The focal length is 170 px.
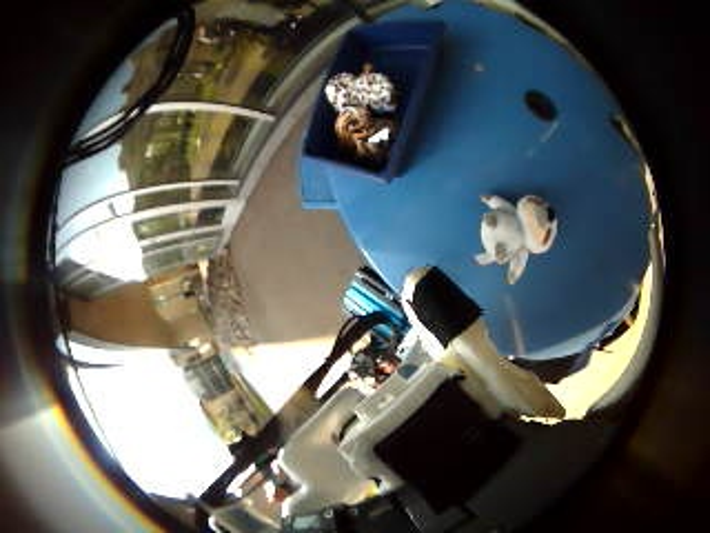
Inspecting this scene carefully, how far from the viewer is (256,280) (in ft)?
8.84

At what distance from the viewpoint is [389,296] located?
1.562 feet

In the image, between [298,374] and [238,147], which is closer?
[238,147]

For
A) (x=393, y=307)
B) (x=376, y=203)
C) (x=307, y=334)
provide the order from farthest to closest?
(x=307, y=334), (x=393, y=307), (x=376, y=203)

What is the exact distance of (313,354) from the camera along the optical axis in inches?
83.03

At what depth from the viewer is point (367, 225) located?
15.98 inches

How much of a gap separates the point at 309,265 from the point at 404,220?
4.898 ft

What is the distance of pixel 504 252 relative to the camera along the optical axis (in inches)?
7.70

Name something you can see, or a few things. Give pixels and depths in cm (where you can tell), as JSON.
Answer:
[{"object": "brown-spotted plush", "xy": [364, 89]}, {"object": "striped orange plush", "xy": [360, 127], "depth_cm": 25.4}, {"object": "blue container", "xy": [413, 112], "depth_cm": 19.4}]

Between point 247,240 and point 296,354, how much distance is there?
2.06 meters

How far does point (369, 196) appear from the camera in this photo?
382mm

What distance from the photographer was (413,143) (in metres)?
0.29

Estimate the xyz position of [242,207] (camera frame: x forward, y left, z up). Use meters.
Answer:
(2.451, 1.856, 0.913)

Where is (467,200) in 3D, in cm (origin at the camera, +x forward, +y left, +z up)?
(26.4, -21.1, 11.3)

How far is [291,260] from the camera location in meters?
1.90

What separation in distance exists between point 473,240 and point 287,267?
78.87 inches

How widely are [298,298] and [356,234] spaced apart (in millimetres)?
1791

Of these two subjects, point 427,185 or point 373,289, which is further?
point 373,289
